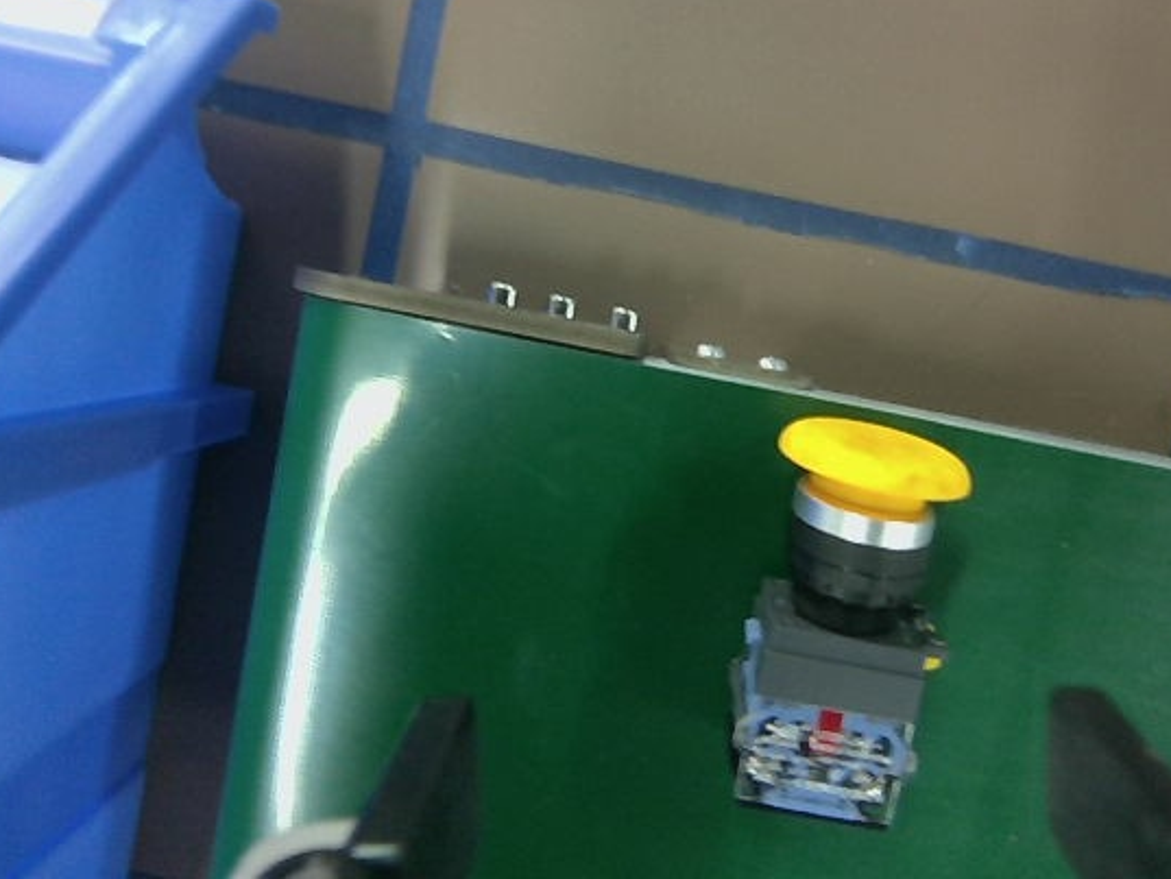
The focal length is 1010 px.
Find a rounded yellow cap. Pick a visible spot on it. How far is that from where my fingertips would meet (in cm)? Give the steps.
Where the fingertips would meet: pixel (753, 721), depth ≈ 16.0 cm
Rounded yellow cap: pixel (875, 470), depth ≈ 21.8 cm
Ahead = object depth - fingertip depth = 21.8 - 16.0 = 5.8 cm
Right of the fingertips ≈ 3.1 cm
Down from the fingertips ≈ -3.3 cm
Straight-line distance = √(ahead² + right² + down²) = √(5.8² + 3.1² + (-3.3)²) = 7.4 cm
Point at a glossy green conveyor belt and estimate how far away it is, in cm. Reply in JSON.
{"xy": [530, 528], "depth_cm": 23.6}
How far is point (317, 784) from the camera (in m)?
0.236
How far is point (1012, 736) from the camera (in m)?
0.233
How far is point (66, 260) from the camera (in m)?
0.201
